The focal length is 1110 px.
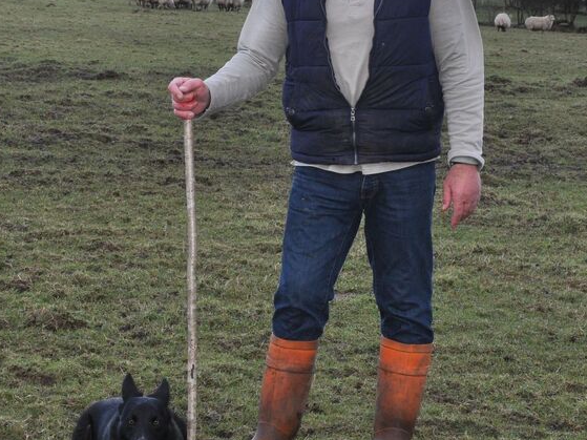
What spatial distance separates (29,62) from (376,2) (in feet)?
43.6

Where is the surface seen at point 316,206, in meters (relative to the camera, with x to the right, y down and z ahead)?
(0.09, -0.05, 4.26)

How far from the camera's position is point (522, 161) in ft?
39.4

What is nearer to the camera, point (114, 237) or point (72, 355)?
point (72, 355)

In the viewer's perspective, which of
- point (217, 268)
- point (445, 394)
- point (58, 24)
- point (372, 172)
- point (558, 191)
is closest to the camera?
point (372, 172)

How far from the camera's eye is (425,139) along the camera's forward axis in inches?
166

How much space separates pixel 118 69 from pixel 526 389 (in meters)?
12.3

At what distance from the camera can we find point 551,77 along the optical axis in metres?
20.2

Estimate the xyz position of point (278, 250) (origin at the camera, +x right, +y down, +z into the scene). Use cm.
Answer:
(-11, 22, 800)

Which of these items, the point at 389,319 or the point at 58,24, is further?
the point at 58,24

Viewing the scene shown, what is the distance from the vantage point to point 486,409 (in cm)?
516

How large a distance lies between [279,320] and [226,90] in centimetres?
92

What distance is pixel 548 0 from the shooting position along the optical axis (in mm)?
50008

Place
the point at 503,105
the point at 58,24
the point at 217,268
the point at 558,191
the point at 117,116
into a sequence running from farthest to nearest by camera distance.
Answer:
the point at 58,24 → the point at 503,105 → the point at 117,116 → the point at 558,191 → the point at 217,268

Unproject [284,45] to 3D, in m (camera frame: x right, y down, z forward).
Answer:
(-0.04, -0.70, 4.44)

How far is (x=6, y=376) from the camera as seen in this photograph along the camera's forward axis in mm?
5311

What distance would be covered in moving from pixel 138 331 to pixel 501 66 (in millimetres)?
16982

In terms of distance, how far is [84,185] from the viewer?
9.79 m

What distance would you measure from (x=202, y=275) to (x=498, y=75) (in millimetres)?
13624

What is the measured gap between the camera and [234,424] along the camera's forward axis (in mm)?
4864

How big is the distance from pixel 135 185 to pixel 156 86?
227 inches

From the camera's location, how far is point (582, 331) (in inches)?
253

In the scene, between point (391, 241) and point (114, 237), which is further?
point (114, 237)
